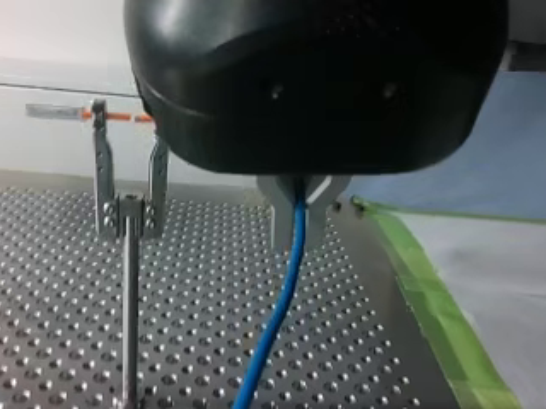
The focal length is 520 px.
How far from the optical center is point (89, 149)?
42.68 inches

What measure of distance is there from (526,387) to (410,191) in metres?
0.479

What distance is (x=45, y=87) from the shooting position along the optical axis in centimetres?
104.3

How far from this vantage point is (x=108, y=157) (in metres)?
0.236

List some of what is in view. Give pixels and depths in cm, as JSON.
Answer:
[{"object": "clip-topped post", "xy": [130, 282], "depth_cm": 26.0}]

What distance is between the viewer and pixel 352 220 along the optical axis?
60.8 centimetres

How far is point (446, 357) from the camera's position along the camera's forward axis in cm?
37.0

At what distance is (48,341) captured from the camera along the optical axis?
13.06 inches

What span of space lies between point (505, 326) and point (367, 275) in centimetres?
11.9

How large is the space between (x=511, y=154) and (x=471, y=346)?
58.8 centimetres

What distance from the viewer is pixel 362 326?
393 millimetres

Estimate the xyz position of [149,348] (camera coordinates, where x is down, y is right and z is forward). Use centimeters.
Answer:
(9.5, -8.2, 33.8)

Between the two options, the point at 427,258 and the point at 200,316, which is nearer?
the point at 200,316

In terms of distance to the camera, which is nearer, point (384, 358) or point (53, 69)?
point (384, 358)

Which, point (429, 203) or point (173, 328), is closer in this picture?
point (173, 328)

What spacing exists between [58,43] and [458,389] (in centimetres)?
119.8

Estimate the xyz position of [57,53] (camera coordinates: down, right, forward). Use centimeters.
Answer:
(-35.9, -51.4, 123.5)

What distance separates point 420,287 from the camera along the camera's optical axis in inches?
18.38
